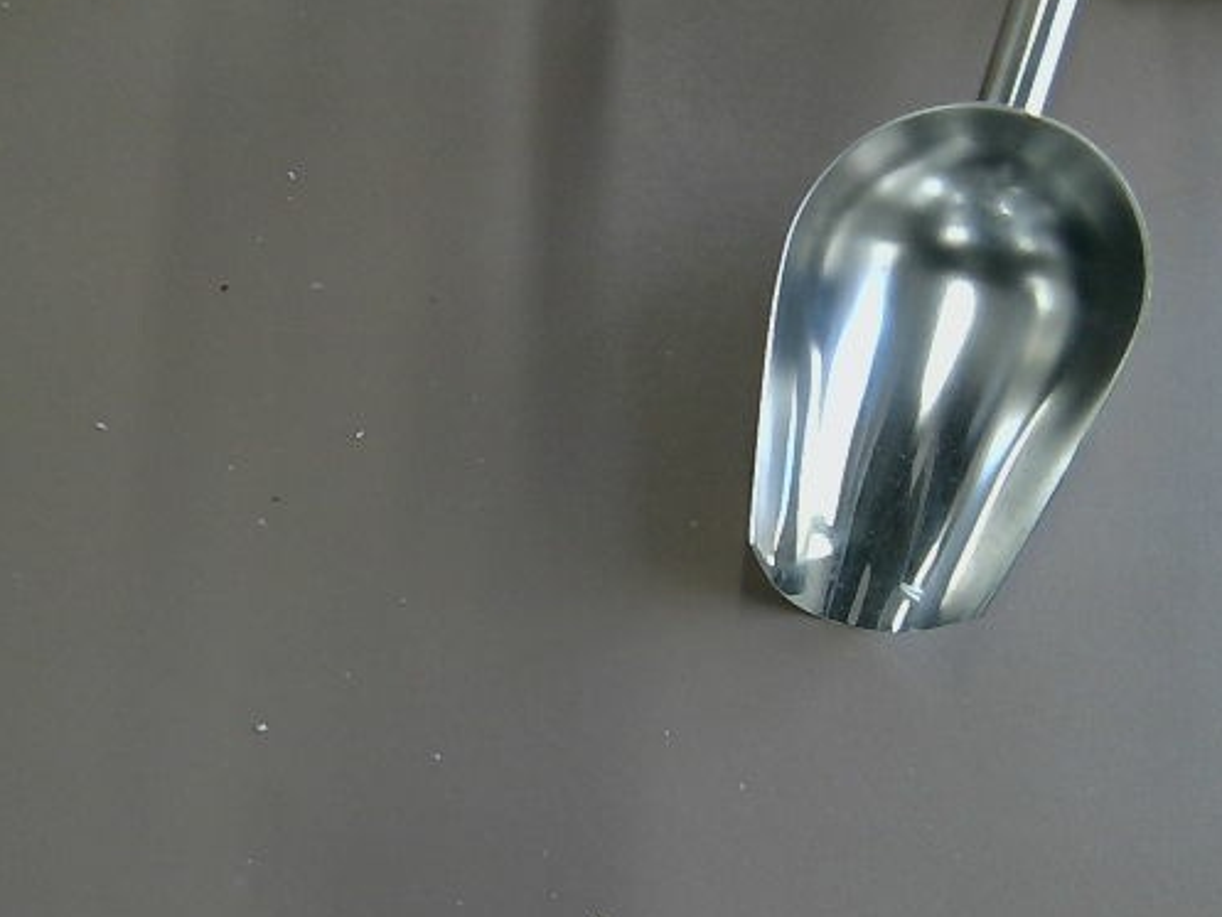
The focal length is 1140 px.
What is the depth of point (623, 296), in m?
0.359
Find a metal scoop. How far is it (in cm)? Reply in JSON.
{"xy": [947, 362], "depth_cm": 32.3}
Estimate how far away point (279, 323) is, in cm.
36.9
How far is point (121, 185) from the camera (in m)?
0.381
